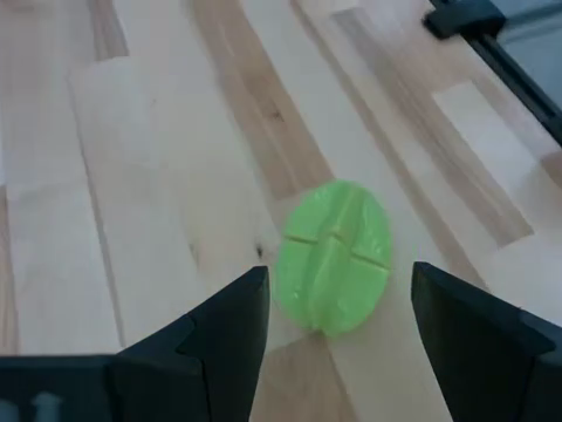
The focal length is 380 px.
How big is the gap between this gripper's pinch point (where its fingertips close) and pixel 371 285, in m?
0.053

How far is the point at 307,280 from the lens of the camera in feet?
0.519

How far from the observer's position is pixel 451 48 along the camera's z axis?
269 millimetres

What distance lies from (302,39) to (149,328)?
220mm

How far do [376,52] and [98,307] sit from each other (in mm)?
239

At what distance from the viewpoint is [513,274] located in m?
0.189

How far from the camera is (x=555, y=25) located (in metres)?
0.279

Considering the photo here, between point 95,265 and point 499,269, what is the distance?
0.210 meters

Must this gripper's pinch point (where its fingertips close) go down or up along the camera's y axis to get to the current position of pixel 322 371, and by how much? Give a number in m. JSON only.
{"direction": "down", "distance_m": 0.053}

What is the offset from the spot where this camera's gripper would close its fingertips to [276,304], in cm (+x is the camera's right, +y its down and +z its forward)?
(-1.8, 2.6, 7.9)

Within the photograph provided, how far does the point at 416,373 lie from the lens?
169 mm

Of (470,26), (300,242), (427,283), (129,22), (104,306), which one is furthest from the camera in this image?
(129,22)

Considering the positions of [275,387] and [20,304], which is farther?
[20,304]

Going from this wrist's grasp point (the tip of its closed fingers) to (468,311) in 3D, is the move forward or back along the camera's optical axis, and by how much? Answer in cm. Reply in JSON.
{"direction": "back", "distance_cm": 3.6}

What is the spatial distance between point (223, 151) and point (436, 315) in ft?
0.569

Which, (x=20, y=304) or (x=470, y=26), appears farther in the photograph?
(x=470, y=26)

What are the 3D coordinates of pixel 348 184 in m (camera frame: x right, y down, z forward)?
(0.034, -0.013, 0.189)

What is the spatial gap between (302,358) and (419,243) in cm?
8.6

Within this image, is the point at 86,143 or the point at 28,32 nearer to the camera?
the point at 86,143

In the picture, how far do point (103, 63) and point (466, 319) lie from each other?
0.285m

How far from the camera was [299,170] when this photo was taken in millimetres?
224

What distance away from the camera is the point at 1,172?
0.232 meters

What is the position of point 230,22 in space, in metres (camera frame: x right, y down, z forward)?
(-0.038, -0.142, 0.289)

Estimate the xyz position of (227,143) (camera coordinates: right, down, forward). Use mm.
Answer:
(-32, -41, 236)

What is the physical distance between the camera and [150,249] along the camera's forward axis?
20.4cm

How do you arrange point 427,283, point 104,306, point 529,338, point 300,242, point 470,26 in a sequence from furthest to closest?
point 470,26 > point 104,306 > point 300,242 > point 427,283 > point 529,338

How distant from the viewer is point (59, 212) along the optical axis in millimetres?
217
